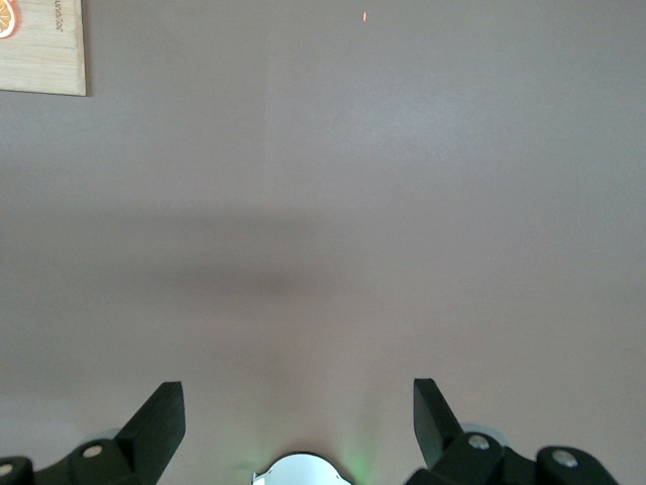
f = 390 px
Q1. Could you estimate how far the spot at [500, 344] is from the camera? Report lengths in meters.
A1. Looks like 0.67 meters.

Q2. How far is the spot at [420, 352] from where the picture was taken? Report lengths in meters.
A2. That's 0.68 meters.

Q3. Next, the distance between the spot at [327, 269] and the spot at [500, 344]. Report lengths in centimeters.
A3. It's about 32 centimeters.

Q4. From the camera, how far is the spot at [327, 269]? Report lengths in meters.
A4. Approximately 0.65 meters.

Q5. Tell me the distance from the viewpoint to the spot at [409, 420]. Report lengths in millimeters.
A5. It's roughly 705 millimeters from the lens.

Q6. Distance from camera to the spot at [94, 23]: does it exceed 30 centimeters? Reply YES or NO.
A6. YES.

